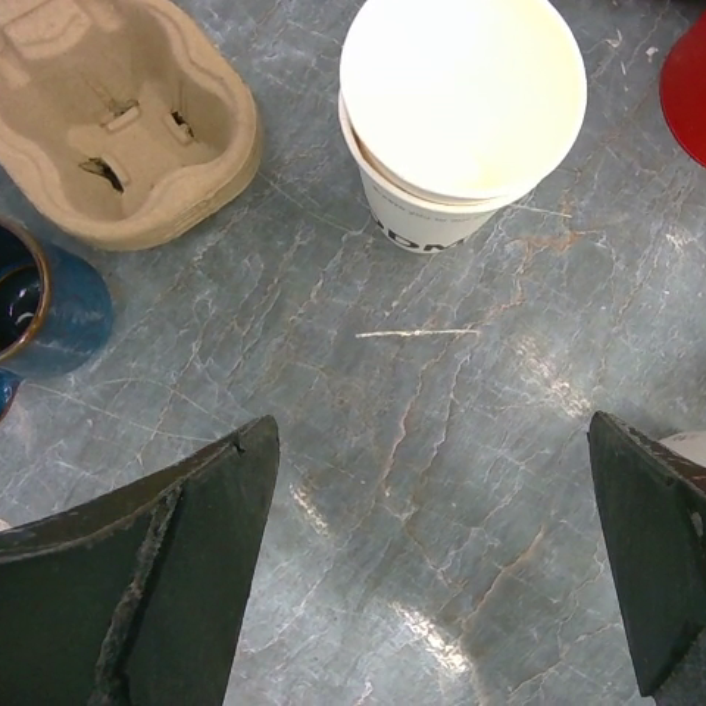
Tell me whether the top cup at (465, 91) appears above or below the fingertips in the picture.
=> Above.
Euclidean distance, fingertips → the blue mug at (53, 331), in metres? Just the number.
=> 0.180
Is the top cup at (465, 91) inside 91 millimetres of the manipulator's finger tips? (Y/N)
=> N.
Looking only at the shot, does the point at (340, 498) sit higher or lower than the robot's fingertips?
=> Lower.
